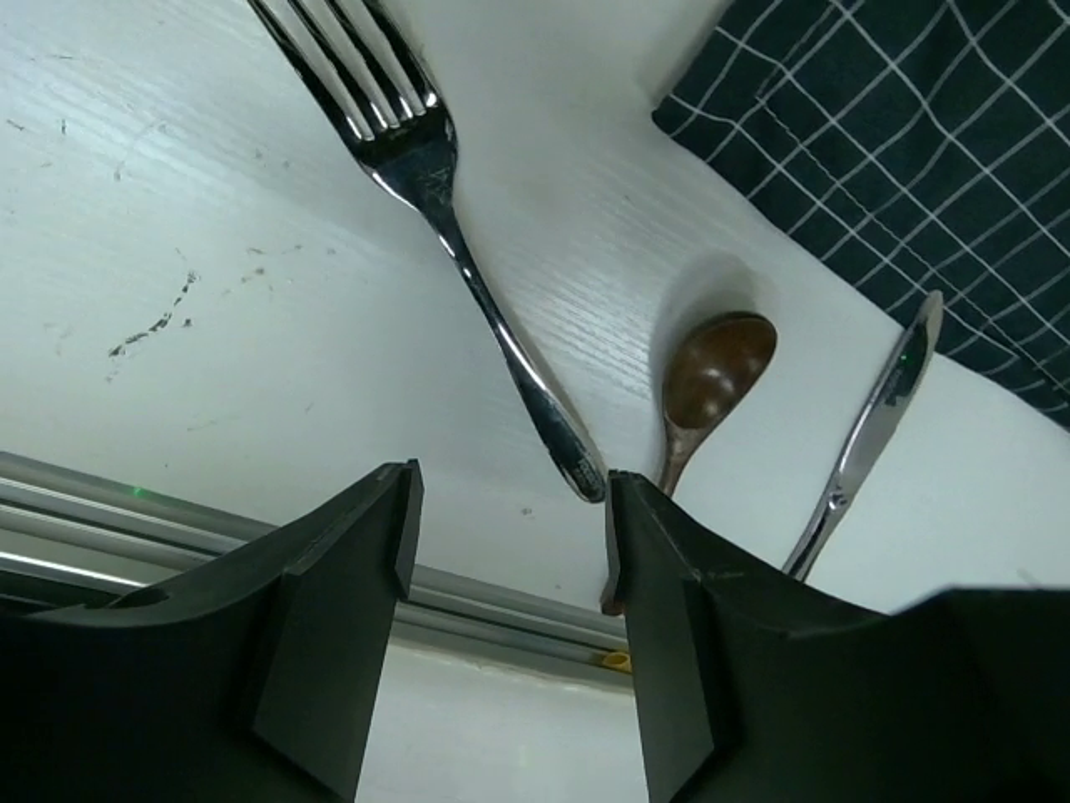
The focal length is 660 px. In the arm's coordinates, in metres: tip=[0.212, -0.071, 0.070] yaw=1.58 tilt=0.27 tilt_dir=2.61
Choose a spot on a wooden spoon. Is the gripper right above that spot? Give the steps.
Wooden spoon: at (716, 370)
Where the gripper would land: (486, 334)
Error right in the image ≈ 0.069 m
Error up in the image ≈ -0.009 m
Image right, in the arm's axes = (cos(yaw), sin(yaw)) = (cos(1.58), sin(1.58)) = (-0.009, 1.000)
Image up, in the arm's axes = (-sin(yaw), cos(yaw)) = (-1.000, -0.009)
Move = error right × image right + error up × image up = 0.069 × (-0.009, 1.000) + (-0.009) × (-1.000, -0.009) = (0.008, 0.069) m
New position = tip + move = (0.212, -0.071) + (0.008, 0.069) = (0.220, -0.002) m
Length of the move = √(0.008² + 0.069²) = 0.069 m
Lined up (within 0.02 m)? 0.069 ≥ 0.02, so no
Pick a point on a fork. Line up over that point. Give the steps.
Fork: at (477, 285)
Where the gripper would land: (486, 334)
Error right in the image ≈ -0.002 m
Error up in the image ≈ 0.017 m
Image right, in the arm's axes = (cos(yaw), sin(yaw)) = (cos(1.58), sin(1.58)) = (-0.009, 1.000)
Image up, in the arm's axes = (-sin(yaw), cos(yaw)) = (-1.000, -0.009)
Move = error right × image right + error up × image up = -0.002 × (-0.009, 1.000) + 0.017 × (-1.000, -0.009) = (-0.017, -0.002) m
New position = tip + move = (0.212, -0.071) + (-0.017, -0.002) = (0.195, -0.073) m
Length of the move = √((-0.017)² + (-0.002)²) = 0.017 m
Lined up already (within 0.02 m)? 0.017 < 0.02, so yes
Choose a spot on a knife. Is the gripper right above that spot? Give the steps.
Knife: at (871, 425)
Where the gripper would land: (486, 334)
Error right in the image ≈ 0.142 m
Error up in the image ≈ -0.049 m
Image right, in the arm's axes = (cos(yaw), sin(yaw)) = (cos(1.58), sin(1.58)) = (-0.009, 1.000)
Image up, in the arm's axes = (-sin(yaw), cos(yaw)) = (-1.000, -0.009)
Move = error right × image right + error up × image up = 0.142 × (-0.009, 1.000) + (-0.049) × (-1.000, -0.009) = (0.048, 0.142) m
New position = tip + move = (0.212, -0.071) + (0.048, 0.142) = (0.260, 0.071) m
Length of the move = √(0.048² + 0.142²) = 0.150 m
Lined up (within 0.02 m)? 0.150 ≥ 0.02, so no
